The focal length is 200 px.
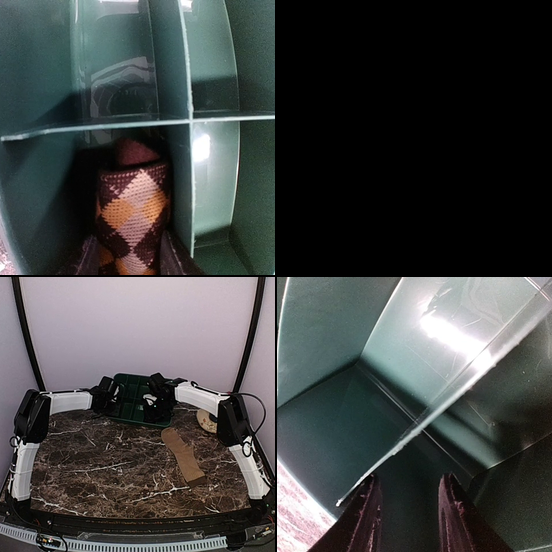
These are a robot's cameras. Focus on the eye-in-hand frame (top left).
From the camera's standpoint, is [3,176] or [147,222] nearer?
[3,176]

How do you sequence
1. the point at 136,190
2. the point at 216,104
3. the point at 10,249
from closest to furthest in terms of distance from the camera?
the point at 10,249 < the point at 136,190 < the point at 216,104

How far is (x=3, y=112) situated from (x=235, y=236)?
0.17 m

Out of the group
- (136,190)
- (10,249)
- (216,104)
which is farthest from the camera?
(216,104)

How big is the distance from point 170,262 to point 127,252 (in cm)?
1.9

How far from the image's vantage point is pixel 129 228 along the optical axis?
7.4 cm

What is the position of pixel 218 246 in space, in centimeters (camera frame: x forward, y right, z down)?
(13.8, 6.8, 9.0)

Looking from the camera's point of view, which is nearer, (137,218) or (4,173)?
(4,173)

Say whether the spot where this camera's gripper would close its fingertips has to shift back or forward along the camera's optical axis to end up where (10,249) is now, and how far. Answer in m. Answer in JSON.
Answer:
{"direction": "back", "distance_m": 0.049}

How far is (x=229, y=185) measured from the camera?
0.14m

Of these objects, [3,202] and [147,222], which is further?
[147,222]

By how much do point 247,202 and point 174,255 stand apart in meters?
0.09

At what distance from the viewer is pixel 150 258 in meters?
0.08

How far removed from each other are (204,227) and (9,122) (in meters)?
0.15

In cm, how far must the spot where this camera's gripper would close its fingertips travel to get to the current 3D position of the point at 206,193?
7.6

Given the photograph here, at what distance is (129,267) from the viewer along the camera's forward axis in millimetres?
75

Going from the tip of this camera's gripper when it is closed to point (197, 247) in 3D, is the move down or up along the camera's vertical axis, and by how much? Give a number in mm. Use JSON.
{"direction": "down", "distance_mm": 35}

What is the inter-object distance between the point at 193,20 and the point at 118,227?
0.14 meters

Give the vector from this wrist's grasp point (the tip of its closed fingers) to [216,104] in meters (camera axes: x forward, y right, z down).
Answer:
(0.040, 0.061, -0.078)

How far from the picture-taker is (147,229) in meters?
0.07

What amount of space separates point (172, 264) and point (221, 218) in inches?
3.71

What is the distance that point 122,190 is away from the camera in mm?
74

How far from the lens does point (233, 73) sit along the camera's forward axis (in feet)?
0.43

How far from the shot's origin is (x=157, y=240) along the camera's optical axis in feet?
0.26

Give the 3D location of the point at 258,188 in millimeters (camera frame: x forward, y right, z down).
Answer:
(110, 80, 33)

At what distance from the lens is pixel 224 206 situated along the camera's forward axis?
14.2 centimetres

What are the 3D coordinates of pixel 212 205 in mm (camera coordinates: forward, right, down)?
(141, 59, 53)
